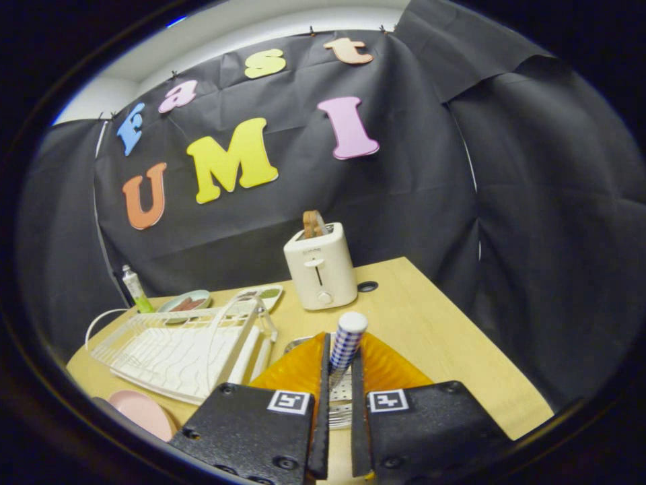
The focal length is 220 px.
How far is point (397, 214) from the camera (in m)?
0.718
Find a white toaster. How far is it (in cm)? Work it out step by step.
Position in the image: (316, 254)
Opposite edges: (291, 276), (351, 260)
Size in pixels = sqrt((351 - 291)^2 + (276 - 260)^2) = 62 px
Physical size: about 11.7 cm
Distance = focal length * physical size / size in pixels = 220 * 11.7 / 62 = 41.5 cm
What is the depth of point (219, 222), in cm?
68.8
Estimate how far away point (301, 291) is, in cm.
41.1
